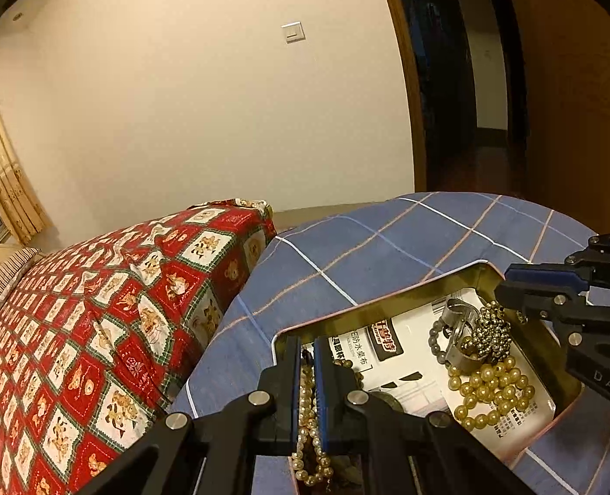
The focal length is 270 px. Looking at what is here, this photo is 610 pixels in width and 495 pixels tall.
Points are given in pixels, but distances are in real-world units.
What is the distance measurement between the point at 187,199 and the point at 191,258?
1.357 metres

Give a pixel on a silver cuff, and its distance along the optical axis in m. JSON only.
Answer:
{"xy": [458, 322], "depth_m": 0.175}

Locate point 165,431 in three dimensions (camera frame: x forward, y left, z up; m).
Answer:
(0.054, 0.040, -0.050)

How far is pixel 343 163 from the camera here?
51.56 inches

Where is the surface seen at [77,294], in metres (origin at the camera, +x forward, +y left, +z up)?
(0.449, 0.534, -0.091)

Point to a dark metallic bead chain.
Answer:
[491, 333]

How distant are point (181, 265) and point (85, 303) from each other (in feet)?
0.729

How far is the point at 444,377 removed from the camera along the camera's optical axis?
0.170 m

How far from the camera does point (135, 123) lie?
1267 millimetres

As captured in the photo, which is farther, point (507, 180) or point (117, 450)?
point (507, 180)

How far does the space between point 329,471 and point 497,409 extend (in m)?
0.132

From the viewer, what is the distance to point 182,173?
146.8 cm

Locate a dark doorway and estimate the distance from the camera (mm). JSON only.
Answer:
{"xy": [454, 85], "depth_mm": 2115}

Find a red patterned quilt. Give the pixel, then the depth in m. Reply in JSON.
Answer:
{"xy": [84, 324], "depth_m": 0.325}

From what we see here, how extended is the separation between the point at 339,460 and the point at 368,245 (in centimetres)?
24.3

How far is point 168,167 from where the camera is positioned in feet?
4.765

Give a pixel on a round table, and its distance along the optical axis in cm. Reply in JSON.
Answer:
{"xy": [367, 246], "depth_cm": 31.7}

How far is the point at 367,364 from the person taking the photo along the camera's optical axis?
0.656ft

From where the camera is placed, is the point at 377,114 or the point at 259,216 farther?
the point at 377,114

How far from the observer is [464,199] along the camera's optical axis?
34.5 cm

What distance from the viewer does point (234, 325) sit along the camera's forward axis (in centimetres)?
25.9

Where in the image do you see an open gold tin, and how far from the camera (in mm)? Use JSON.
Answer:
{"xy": [388, 309], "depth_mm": 209}

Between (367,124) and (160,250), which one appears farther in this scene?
(367,124)
